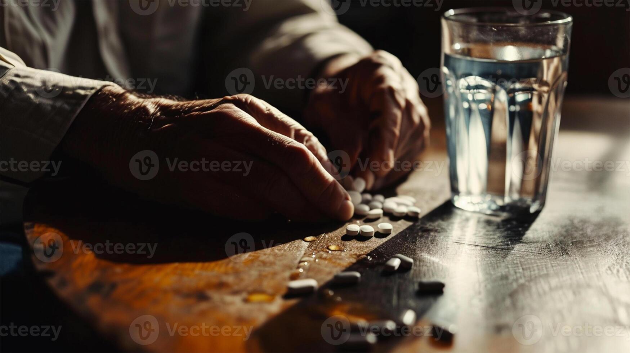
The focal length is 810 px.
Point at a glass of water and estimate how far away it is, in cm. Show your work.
Location: (502, 104)
Opposite edges: (496, 214), (508, 9)
Apparent size = √((508 - 496)² + (214 - 9)²) = 205 px
Real size ≈ 12.3 cm
Depth = focal length × real size / apparent size = 810 × 12.3 / 205 = 48.6 cm
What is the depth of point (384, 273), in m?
0.403
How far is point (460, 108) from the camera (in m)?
0.501
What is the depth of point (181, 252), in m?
0.416
